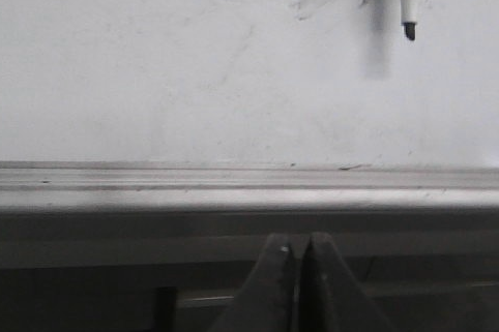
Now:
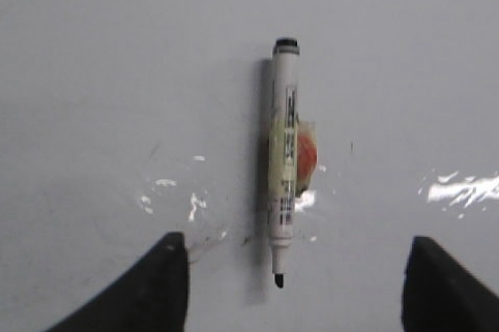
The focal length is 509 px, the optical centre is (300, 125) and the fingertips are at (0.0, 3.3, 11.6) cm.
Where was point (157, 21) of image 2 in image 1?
out of view
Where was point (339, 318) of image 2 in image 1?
[472, 108]
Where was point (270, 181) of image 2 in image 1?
out of view
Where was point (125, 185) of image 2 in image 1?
out of view
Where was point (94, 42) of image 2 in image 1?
out of view
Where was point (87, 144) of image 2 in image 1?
out of view
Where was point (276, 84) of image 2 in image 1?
out of view
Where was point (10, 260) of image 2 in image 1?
out of view
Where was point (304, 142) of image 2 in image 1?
out of view
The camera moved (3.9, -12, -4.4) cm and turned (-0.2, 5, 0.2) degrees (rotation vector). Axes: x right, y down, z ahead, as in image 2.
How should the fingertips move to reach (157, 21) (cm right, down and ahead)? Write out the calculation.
In image 1: out of view, so can't triangulate
Depth by eye ≈ 27.1 cm
Right of the camera = (x − centre x) × depth ÷ focal length = (157 − 300) × 27.1 ÷ 509 = -7.6 cm
Down from the camera = (y − centre y) × depth ÷ focal length = (21 − 125) × 27.1 ÷ 509 = -5.5 cm
From the fingertips = (right, down, depth) − fingertips = (-7.6, -5.5, 27.1) − (0.0, 3.3, 11.6) = (-7.6, -8.8, 15.5) cm
If I closed now, would that point be between the fingertips? no
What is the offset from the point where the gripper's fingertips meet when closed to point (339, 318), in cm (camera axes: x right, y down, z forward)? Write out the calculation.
In image 1: (472, 108)
Lens distortion: small
Without the rotation = (472, 108) rotated by (0.2, -5, -0.2) degrees = (424, 106)
Disparity in y = 106 − 318 = -212 px
Pixels from centre = 106 − 125 = -19 px
Depth = (focal length × move down − pixels from centre × move ahead) ÷ disparity = (509 × (-12) − (-19) × (-4.4)) ÷ (-212) = (-6108 − 83.6) ÷ (-212) = -6191.6 ÷ (-212) = 29.2 cm
Right of the camera = (x − centre x) × depth ÷ focal length = (339 − 300) × 29.2 ÷ 509 = 2.2 cm
Down from the camera = (y − centre y) × depth ÷ focal length = (318 − 125) × 29.2 ÷ 509 = 11.1 cm
From the fingertips = (right, down, depth) − fingertips = (2.2, 11.1, 29.2) − (0.0, 3.3, 11.6) = (2.2, 7.8, 17.6) cm
If I closed now, would that point be between the fingertips? no
